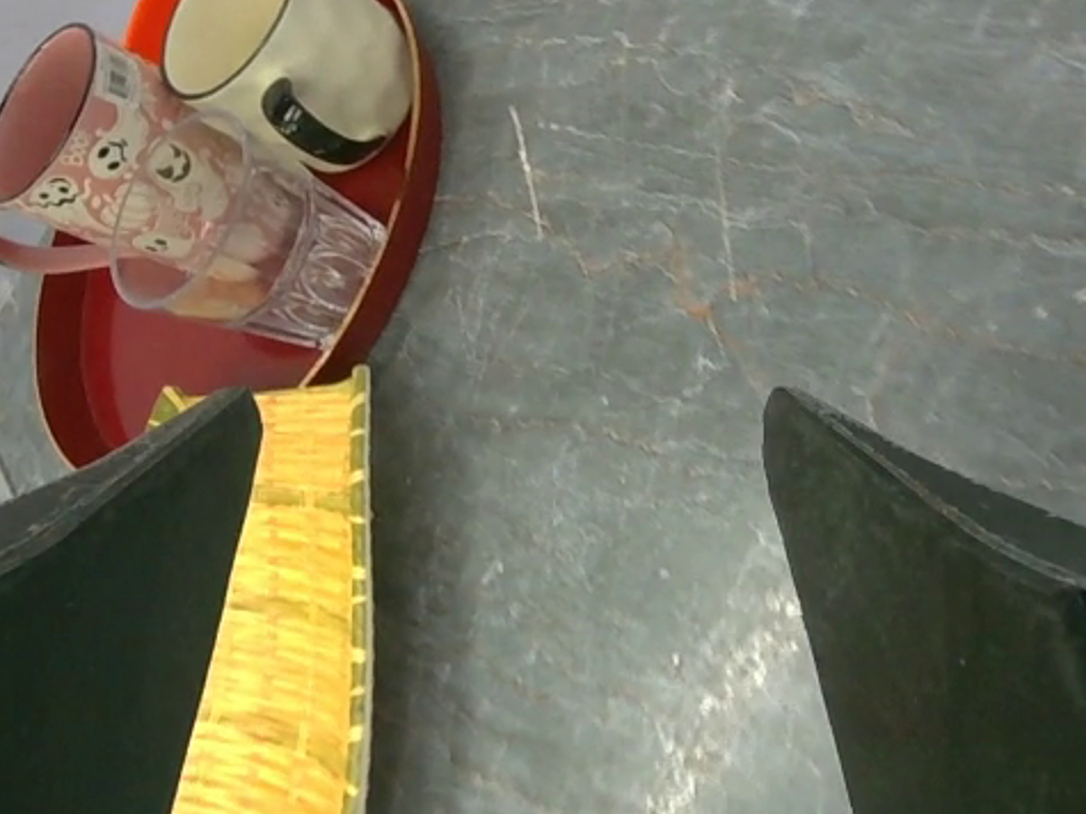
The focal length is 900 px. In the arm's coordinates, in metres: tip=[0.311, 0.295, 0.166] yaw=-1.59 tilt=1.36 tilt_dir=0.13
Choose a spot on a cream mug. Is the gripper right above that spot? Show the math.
Cream mug: at (280, 44)
Where the gripper would land: (802, 542)
Gap right in the image ≈ -0.154 m
Gap up in the image ≈ 0.198 m
Image right, in the arm's axes = (cos(yaw), sin(yaw)) = (cos(-1.59), sin(-1.59)) = (-0.019, -1.000)
Image up, in the arm's axes = (-sin(yaw), cos(yaw)) = (1.000, -0.019)
Move = gap right × image right + gap up × image up = -0.154 × (-0.019, -1.000) + 0.198 × (1.000, -0.019) = (0.201, 0.150) m
Target = tip + move = (0.311, 0.295) + (0.201, 0.150) = (0.512, 0.445) m
Distance to move = √(0.201² + 0.150²) = 0.251 m
Lined up (within 0.02 m)? 0.251 ≥ 0.02, so no
